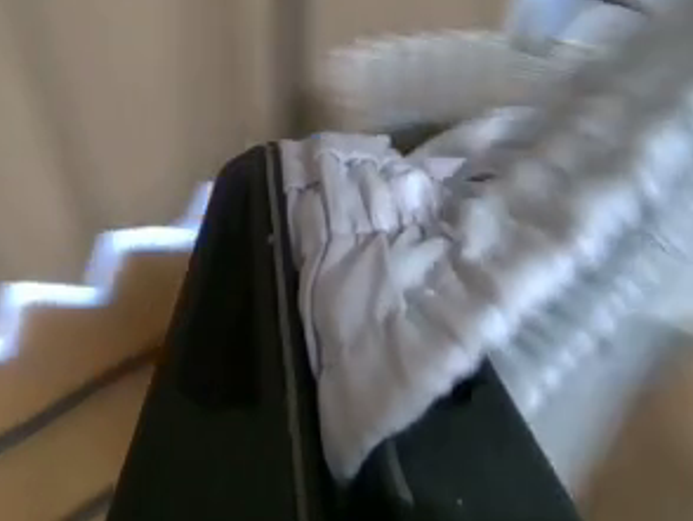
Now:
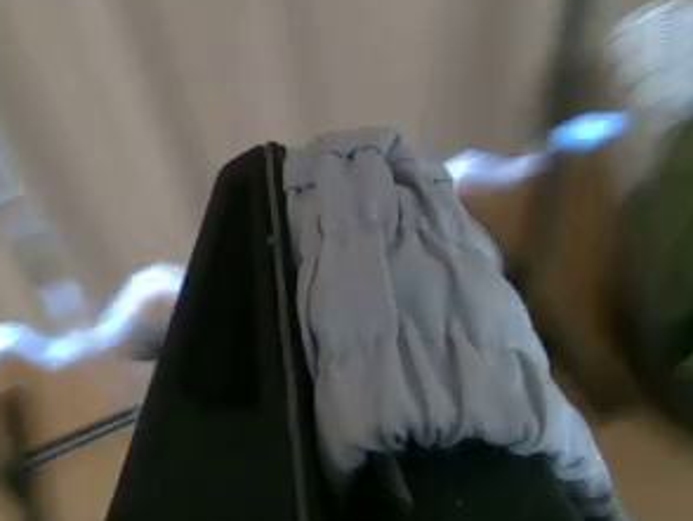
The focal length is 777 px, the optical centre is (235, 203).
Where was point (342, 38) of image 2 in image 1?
[89, 89]
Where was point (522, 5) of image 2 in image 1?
[251, 46]
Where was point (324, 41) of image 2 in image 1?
[71, 92]
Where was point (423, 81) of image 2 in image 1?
[172, 121]
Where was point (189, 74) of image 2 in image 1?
out of view
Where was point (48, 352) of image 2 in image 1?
out of view
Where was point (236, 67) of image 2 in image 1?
out of view
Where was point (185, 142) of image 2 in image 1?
out of view
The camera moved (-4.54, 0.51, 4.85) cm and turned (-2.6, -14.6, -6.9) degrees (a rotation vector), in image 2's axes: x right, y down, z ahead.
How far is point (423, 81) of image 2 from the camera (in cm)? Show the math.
In image 1: (172, 121)
Lens distortion: small
Corrected for the turn = (172, 121) rotated by (2.6, 14.6, 6.9) degrees = (384, 89)
Parallax in x = 384 - 423 = -39 px
Pixels from centre = 384 - 235 = 149 px
Depth = (focal length * move right - pixels from centre * move ahead) / parallax = (777 * (-4.54) - 149 * 4.85) / (-39) = (-3527.58 - 722.65) / (-39) = -4250.23 / (-39) = 109.0 cm
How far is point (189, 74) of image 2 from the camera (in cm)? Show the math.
In image 1: out of view, so can't triangulate
Estimated depth ≈ 97.2 cm
